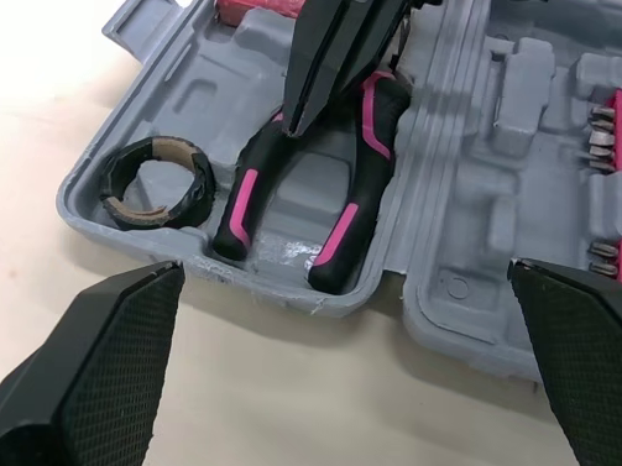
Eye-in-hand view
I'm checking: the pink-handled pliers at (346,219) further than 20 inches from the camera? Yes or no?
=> No
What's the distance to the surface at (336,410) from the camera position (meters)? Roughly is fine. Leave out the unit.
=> 0.17
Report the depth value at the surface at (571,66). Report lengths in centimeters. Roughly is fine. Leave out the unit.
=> 23
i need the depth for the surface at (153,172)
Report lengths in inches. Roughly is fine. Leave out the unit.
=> 8
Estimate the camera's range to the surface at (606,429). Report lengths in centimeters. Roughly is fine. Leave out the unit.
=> 7
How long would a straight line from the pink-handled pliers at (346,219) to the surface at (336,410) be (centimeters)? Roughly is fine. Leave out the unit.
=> 7
